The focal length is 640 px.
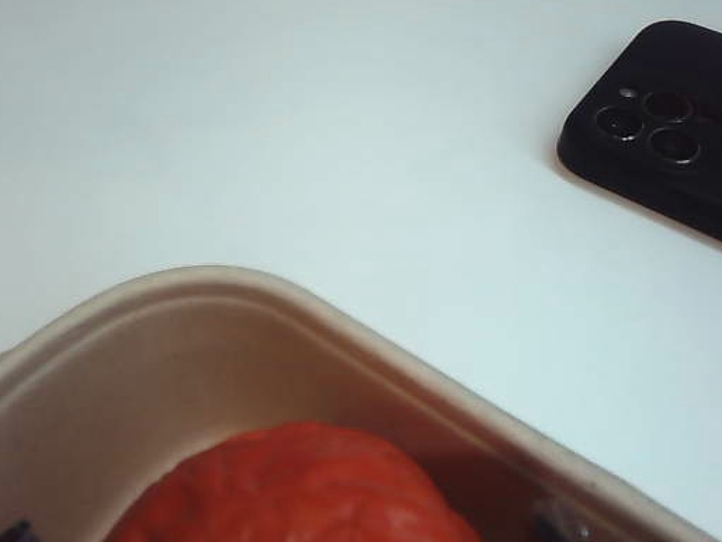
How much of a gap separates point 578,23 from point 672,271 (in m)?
0.121

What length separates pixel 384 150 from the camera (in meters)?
0.223

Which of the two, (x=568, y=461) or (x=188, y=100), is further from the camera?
(x=188, y=100)

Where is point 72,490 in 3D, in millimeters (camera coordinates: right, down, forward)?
(-66, 50, 144)

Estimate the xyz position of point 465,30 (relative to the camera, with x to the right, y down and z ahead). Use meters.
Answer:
(0.042, -0.097, 0.260)

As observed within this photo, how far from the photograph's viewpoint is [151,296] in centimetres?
13.4

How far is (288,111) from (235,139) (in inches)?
0.91

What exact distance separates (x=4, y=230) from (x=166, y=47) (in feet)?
0.337

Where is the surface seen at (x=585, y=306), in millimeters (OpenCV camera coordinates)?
(63, 10, 183)

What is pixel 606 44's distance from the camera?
250 mm

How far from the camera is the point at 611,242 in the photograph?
19.6 centimetres

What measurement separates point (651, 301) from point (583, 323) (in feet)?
0.068

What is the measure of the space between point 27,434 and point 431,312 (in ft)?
0.349

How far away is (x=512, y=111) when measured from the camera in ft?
0.758

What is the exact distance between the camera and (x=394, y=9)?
27.1 cm

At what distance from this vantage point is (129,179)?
22.0cm

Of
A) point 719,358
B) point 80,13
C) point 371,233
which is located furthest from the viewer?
point 80,13

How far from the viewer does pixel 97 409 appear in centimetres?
14.2

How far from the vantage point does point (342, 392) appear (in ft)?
0.441

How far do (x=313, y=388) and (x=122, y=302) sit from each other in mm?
44

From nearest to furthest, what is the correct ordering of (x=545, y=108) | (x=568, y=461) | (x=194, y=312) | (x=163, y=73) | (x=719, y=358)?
(x=568, y=461) → (x=194, y=312) → (x=719, y=358) → (x=545, y=108) → (x=163, y=73)

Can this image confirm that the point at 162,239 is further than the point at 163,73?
No

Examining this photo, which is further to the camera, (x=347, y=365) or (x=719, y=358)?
(x=719, y=358)
